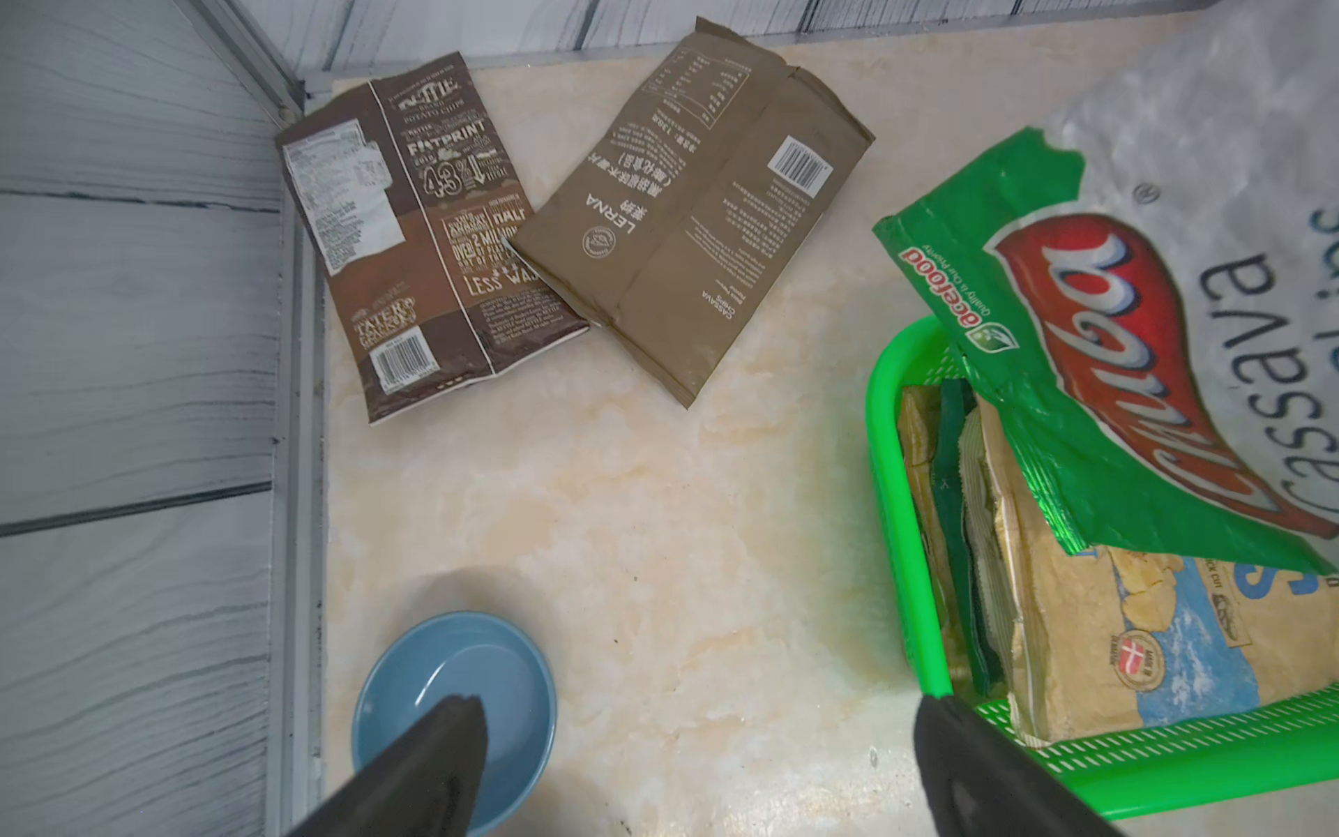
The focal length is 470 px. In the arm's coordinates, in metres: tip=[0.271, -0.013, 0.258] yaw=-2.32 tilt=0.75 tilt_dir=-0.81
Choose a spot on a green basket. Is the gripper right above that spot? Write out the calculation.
Green basket: pixel (1141, 771)
Spot straight below the gripper: (666, 618)
Offset right in the image ~ 0.247 m
Offset up in the image ~ -0.069 m
Image right, in the arm's axes = (cos(yaw), sin(yaw)) = (cos(-2.32), sin(-2.32)) = (-0.681, -0.732)
Image up, in the arm's axes = (-sin(yaw), cos(yaw)) = (0.732, -0.681)
Move = offset right * image right + offset up * image up = 0.247 * (-0.681, -0.732) + (-0.069) * (0.732, -0.681) = (-0.219, -0.134) m
Target = tip + move = (0.271, -0.013) + (-0.219, -0.134) = (0.052, -0.147) m
Distance to move = sqrt((-0.219)**2 + (-0.134)**2) = 0.257 m
Lined up (within 0.02 m)? 0.257 >= 0.02, so no
